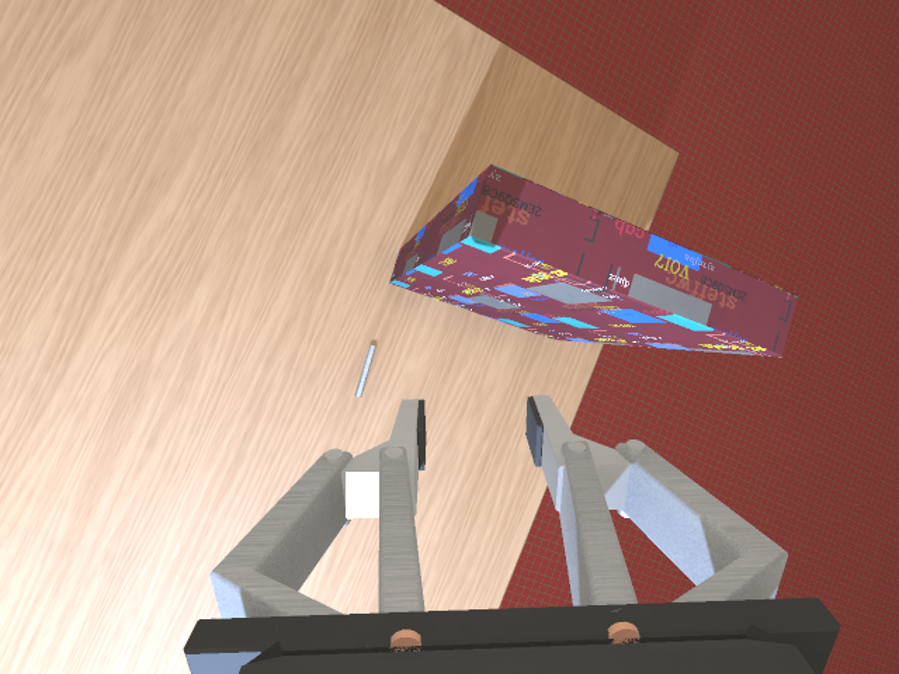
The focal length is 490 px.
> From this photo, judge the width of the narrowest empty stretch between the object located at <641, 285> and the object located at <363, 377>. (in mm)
56
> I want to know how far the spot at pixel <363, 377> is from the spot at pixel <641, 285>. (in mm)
266
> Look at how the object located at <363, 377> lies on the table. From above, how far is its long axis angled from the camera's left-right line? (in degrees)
73
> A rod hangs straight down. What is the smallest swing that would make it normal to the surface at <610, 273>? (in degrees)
0
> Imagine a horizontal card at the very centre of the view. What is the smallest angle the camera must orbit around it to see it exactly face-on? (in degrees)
15
